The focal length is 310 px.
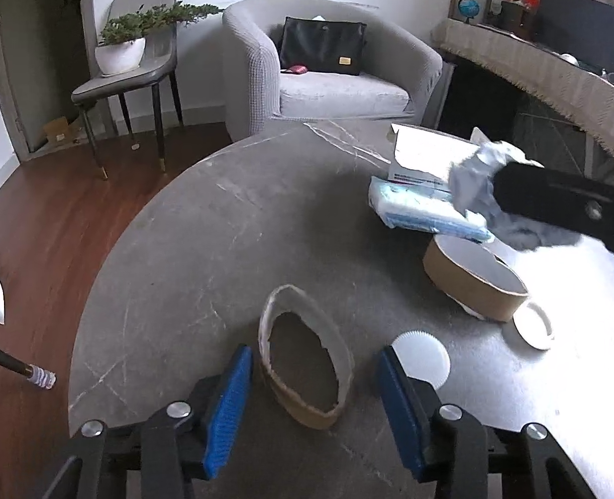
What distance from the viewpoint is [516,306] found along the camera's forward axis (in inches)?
5.40

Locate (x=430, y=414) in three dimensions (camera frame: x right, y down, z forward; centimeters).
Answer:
(3.4, 4.5, 7.2)

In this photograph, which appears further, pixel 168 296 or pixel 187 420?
pixel 168 296

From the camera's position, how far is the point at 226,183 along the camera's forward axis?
217 millimetres

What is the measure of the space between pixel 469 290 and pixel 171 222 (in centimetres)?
18.0

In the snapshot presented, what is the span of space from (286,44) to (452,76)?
0.752 m

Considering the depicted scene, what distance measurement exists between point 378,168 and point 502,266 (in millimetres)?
132

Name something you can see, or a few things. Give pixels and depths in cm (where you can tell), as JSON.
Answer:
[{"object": "round grey table", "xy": [215, 241], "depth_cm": 17.6}, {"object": "torn brown cardboard ring", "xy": [305, 372]}, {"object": "white ribbed lid", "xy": [420, 358], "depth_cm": 12.1}, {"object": "blue tissue pack", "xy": [416, 206], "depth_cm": 15.0}, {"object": "wad", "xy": [477, 192], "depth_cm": 10.0}, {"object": "brown paper bowl", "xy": [471, 282], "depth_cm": 13.8}]

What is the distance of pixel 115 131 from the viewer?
4.623 feet

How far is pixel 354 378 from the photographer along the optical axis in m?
0.124

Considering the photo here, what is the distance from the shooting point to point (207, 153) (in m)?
1.249

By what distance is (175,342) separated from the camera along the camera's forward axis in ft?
0.427

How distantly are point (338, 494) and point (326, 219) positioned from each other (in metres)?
0.153

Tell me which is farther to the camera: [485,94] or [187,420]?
[485,94]

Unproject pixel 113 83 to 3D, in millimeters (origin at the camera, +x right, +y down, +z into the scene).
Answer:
(-704, -621, 845)

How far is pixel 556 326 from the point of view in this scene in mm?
144

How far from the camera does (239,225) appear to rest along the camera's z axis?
18.6 cm

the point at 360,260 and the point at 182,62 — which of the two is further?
the point at 182,62
